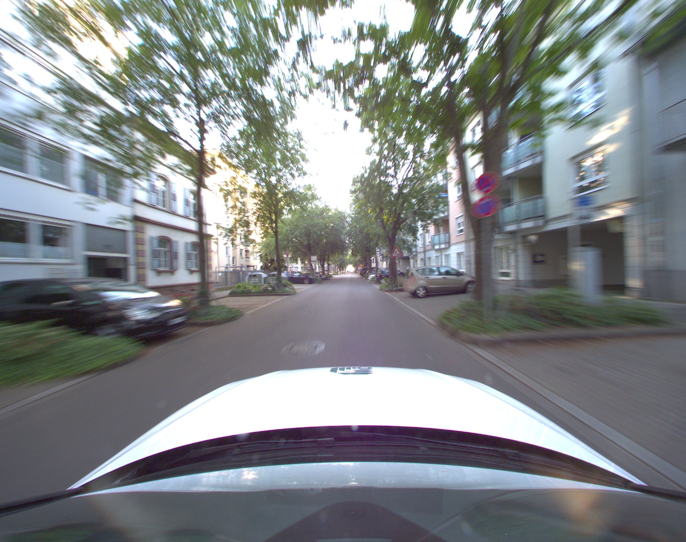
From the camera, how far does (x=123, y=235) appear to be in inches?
491

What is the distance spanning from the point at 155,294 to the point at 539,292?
9899mm

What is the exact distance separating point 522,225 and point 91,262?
20.5 m

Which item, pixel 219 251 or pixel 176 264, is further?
pixel 219 251

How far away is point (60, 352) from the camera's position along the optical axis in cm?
440

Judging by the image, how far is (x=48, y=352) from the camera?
4.33 meters

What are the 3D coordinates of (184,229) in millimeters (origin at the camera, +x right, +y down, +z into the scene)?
(-10702, -2601, 16801)

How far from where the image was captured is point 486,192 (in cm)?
521

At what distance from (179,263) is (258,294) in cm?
521

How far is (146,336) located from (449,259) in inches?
908

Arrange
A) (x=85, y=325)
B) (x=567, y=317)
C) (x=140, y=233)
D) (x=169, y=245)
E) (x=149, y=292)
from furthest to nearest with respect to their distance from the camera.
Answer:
(x=169, y=245) → (x=140, y=233) → (x=149, y=292) → (x=85, y=325) → (x=567, y=317)

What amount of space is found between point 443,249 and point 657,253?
17.4m

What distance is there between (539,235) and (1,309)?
19619mm

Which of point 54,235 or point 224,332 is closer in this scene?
point 224,332

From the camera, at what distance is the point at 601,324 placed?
5288 mm

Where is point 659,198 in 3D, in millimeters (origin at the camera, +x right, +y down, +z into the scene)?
(8961, -2000, 7374)

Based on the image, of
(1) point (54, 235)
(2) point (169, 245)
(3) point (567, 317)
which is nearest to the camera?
(3) point (567, 317)

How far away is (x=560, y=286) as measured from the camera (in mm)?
6918

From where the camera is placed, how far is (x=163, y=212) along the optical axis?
49.8 ft

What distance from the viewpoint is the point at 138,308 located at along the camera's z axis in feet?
19.5

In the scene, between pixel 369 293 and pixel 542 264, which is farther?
pixel 369 293

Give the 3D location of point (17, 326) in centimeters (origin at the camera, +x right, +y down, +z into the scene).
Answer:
(-643, 109, 500)

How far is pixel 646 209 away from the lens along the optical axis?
25.3 ft
